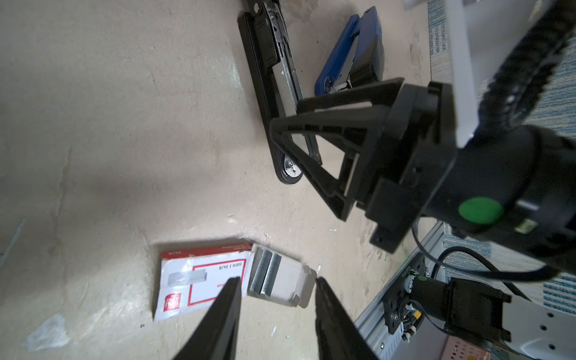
Operator: Estimate how far the staples @ (264,273) sits to the left or right of the gripper tips.
Robot: left 0.4 inches
Operator: By how much should the gripper move forward to bring its tips level with the staples @ (264,273)?
[a] 5.2 inches
[b] 2.7 inches
Robot: b
Operator: In the left-right direction, how far is the box @ (203,281) from the fingers?
[a] left 2.1 inches
[b] right 2.1 inches
Robot: a
Operator: depth of the box @ (203,281)
[a] 0.7 inches
[b] 1.4 inches
[c] 5.8 inches
[d] 2.8 inches
Robot: c
